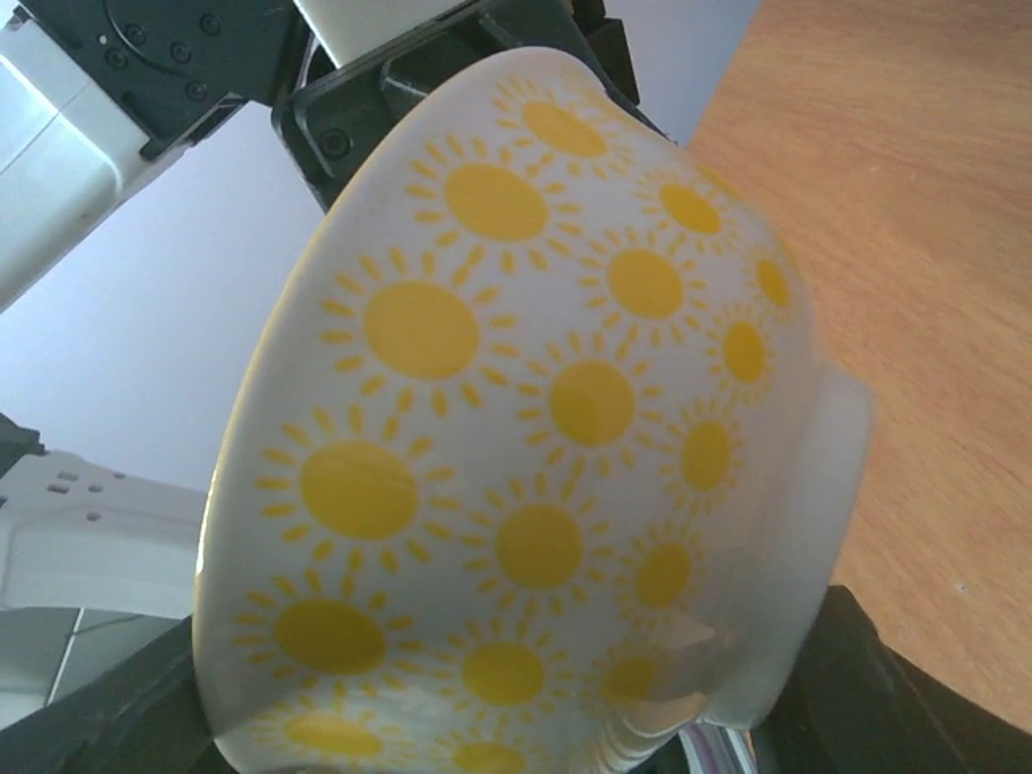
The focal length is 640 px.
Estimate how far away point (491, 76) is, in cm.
6.9
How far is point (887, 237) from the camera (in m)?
0.289
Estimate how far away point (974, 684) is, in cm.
20.9
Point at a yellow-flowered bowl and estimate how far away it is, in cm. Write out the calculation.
Location: (542, 458)
Edges: (252, 362), (833, 556)
Size in the image = sqrt((833 - 252)^2 + (556 - 362)^2) = 613 px
Actual size: about 6.6 cm
Distance from the camera = focal length * actual size / size in the image = 640 * 6.6 / 613 = 6.9 cm
